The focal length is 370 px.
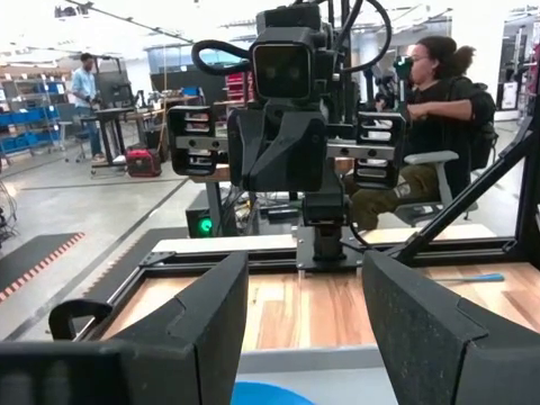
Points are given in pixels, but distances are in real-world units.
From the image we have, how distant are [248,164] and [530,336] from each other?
7.98 inches

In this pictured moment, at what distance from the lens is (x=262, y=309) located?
60.1cm

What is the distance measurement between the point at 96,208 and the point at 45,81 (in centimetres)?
232.9

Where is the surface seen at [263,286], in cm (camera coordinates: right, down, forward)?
(-1.1, 15.4, 67.1)

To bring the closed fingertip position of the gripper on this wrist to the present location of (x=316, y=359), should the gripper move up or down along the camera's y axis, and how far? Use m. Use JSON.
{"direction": "down", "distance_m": 0.182}

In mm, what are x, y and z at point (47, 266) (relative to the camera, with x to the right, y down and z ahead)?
(-1683, 482, 2768)

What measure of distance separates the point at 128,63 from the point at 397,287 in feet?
19.475

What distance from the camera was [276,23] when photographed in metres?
0.314

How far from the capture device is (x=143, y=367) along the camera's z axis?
0.129 feet

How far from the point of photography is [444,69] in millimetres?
1869

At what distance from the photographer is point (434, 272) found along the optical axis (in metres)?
0.656

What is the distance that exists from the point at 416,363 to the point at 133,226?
356.2cm

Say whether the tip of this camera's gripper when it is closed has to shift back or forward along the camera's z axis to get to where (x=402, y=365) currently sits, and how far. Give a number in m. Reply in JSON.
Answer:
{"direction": "back", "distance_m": 0.029}

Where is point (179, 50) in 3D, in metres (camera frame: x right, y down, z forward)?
(-1.297, -2.187, 5.250)

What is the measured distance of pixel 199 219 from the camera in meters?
2.355

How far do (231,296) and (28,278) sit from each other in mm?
3084

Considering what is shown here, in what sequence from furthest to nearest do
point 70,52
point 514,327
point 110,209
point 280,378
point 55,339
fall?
point 70,52, point 110,209, point 55,339, point 280,378, point 514,327

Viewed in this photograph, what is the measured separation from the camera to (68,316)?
58.1 centimetres

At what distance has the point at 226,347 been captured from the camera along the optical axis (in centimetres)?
7.7

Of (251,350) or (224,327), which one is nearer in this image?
(224,327)

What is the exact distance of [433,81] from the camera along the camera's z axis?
188.7cm

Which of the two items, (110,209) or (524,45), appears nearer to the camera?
(110,209)

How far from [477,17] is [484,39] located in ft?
0.927

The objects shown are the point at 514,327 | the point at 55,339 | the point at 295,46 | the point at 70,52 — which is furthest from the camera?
the point at 70,52

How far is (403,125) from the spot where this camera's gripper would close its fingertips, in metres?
0.200

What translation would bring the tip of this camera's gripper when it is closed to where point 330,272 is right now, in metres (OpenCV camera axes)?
(0.102, 0.114, 0.581)

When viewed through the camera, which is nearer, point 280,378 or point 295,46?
point 295,46
